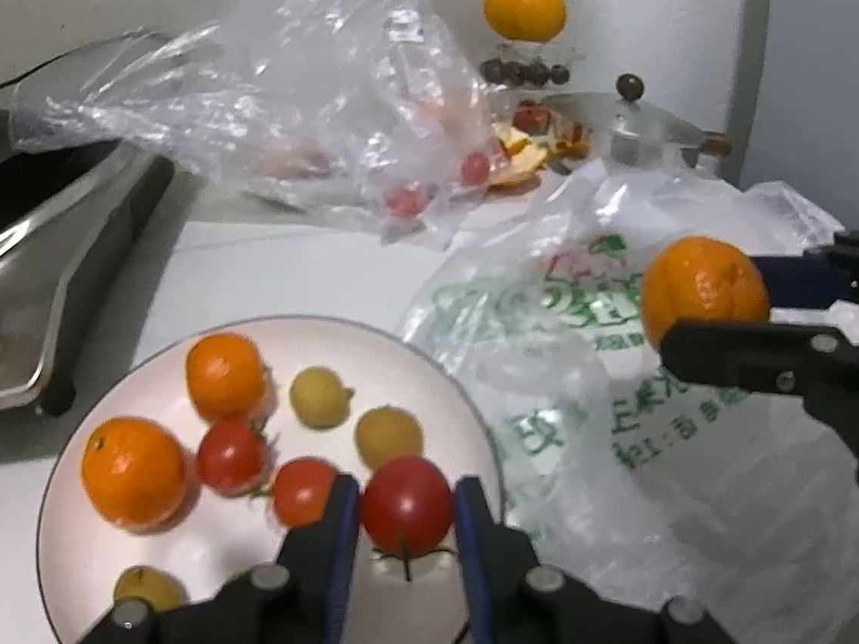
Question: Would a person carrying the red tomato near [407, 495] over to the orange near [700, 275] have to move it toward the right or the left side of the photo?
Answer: right

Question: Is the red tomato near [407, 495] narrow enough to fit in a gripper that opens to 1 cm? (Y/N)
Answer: N

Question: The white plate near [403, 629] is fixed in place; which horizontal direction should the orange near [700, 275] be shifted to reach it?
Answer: left

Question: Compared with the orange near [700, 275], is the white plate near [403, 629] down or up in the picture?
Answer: down

